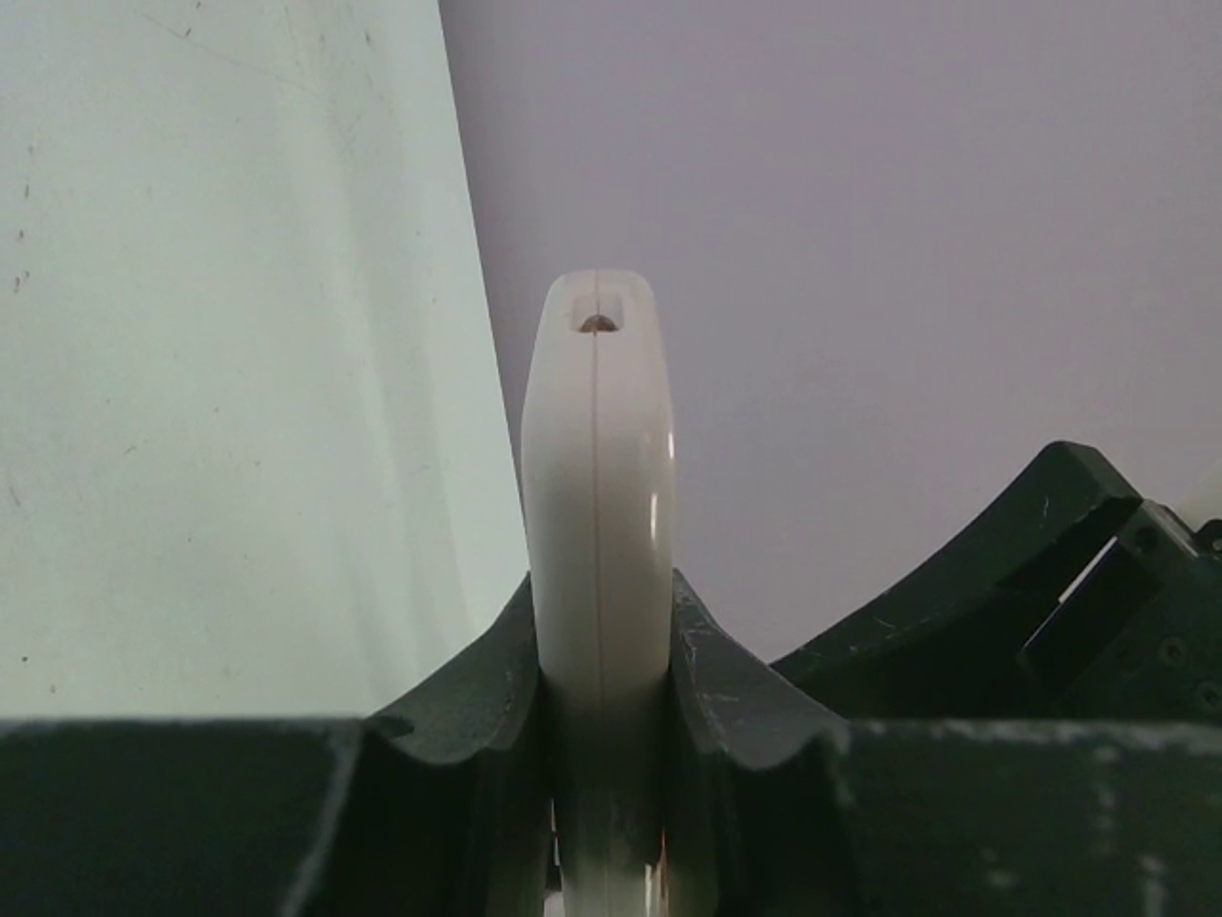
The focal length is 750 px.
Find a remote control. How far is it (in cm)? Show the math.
Position in the image: (598, 574)
Endpoints: (533, 593), (671, 593)
Apparent span = 671 - 533 = 138 px
Actual span ≈ 1.6 cm
Depth = focal length * actual span / apparent span = 750 * 1.6 / 138 = 8.7 cm
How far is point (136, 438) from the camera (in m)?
0.260
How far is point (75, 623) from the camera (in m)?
0.229
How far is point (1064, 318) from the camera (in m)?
0.665
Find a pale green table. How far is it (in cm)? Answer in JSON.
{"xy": [230, 344], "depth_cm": 31.6}
